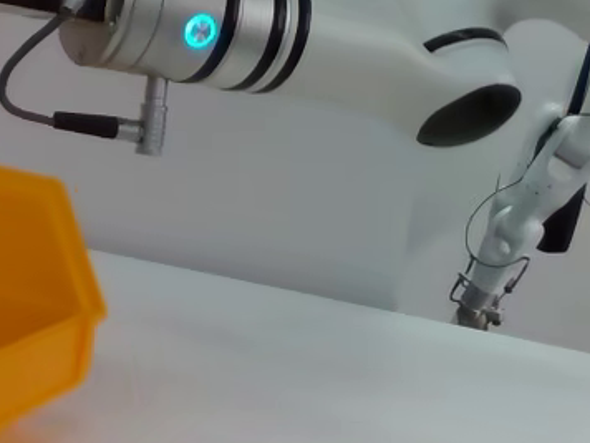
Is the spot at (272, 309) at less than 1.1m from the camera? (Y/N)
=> Y.
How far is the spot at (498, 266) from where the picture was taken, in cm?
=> 196.8
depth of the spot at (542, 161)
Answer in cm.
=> 190.5
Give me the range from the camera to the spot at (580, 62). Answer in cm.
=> 224.7
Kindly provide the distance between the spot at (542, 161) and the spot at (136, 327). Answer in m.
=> 1.369
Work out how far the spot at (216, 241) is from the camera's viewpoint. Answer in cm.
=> 84.6
